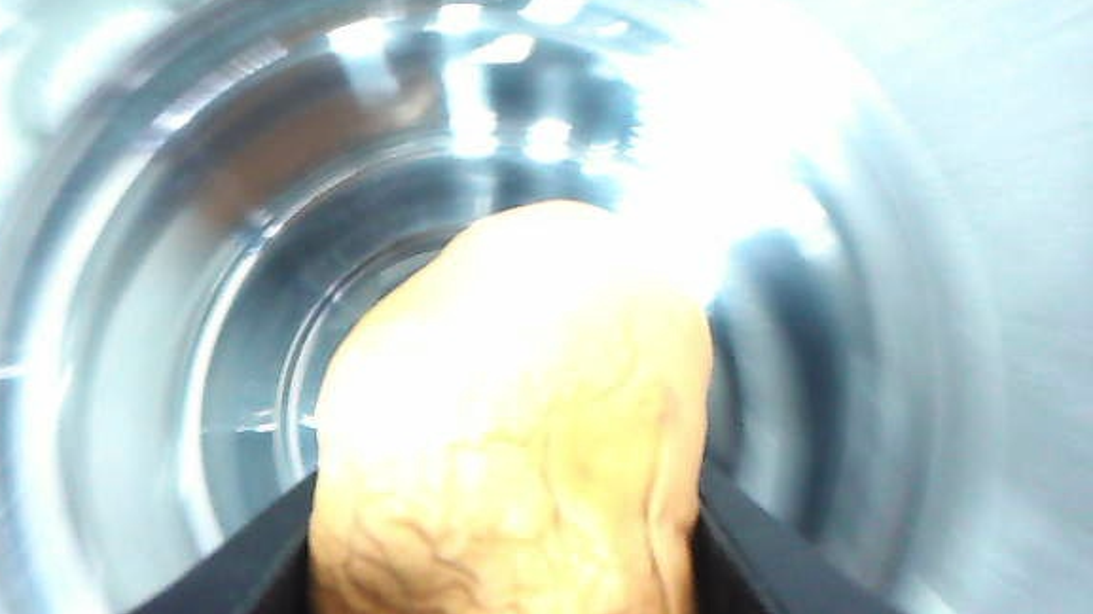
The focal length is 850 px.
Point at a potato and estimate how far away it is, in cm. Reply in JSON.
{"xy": [514, 404], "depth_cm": 9.6}
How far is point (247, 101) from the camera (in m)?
0.275
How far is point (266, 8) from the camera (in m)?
0.274
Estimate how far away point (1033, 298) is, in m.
0.343
